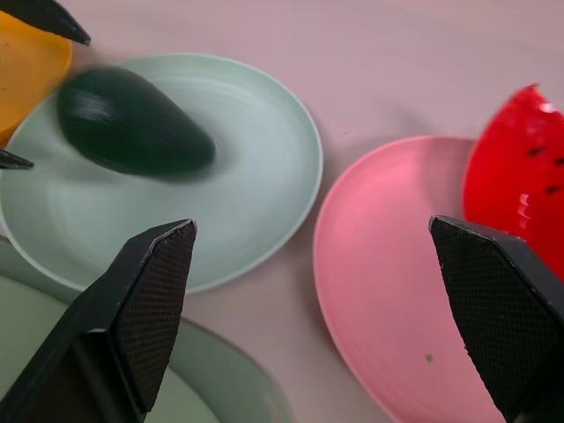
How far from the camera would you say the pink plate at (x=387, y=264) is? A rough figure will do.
20 cm

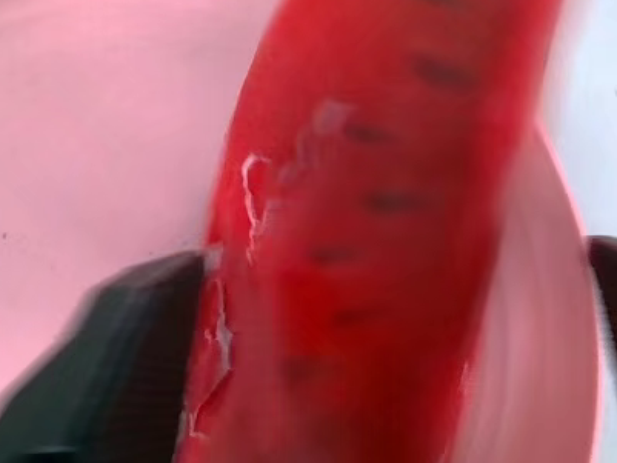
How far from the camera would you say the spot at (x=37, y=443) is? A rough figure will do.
6 cm

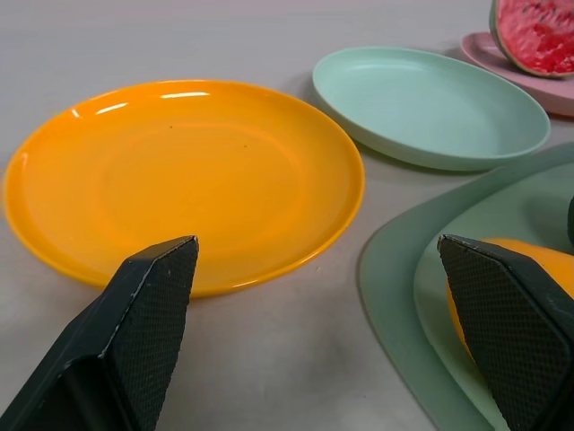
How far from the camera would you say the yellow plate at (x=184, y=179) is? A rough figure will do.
21 cm

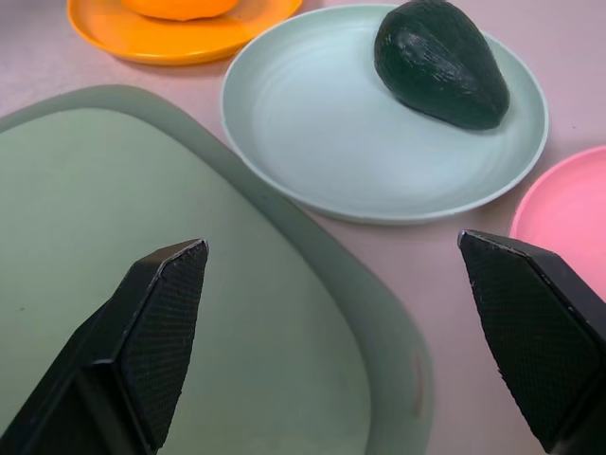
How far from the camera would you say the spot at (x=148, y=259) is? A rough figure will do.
8 cm

